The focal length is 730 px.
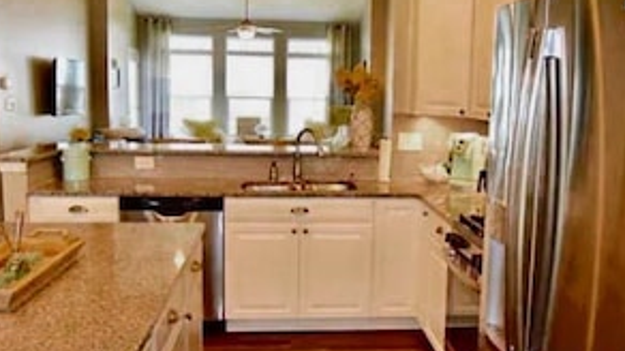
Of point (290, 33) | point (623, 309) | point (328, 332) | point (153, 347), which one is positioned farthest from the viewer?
point (290, 33)

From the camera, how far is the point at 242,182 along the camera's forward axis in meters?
4.54

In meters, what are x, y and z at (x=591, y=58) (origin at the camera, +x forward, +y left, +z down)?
(1.53, -0.57, -0.23)

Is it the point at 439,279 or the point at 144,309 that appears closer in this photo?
the point at 144,309

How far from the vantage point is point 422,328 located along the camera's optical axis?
416cm

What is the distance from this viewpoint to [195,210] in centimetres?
411

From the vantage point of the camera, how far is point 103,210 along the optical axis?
4.06 meters

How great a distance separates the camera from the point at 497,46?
2.13 m

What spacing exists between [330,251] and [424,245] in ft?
1.79

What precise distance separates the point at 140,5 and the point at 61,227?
9.54 meters

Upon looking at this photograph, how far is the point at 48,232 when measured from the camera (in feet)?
8.52

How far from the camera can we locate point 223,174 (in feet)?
15.4

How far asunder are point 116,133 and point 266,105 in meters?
7.42

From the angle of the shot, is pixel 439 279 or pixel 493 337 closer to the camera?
pixel 493 337

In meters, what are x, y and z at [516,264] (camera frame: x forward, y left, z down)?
(1.86, -0.51, 0.23)

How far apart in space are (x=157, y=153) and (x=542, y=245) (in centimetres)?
329

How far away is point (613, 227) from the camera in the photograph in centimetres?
144

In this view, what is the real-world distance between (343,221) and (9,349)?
9.33 ft

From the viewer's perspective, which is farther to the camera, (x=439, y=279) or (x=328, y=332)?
(x=328, y=332)

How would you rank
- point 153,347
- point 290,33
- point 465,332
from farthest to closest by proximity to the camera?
1. point 290,33
2. point 465,332
3. point 153,347

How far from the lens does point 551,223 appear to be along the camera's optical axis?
66.0 inches

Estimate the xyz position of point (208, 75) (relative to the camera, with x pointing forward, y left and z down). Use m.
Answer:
(12.87, 1.81, -1.72)

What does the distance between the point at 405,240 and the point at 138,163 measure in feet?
5.69
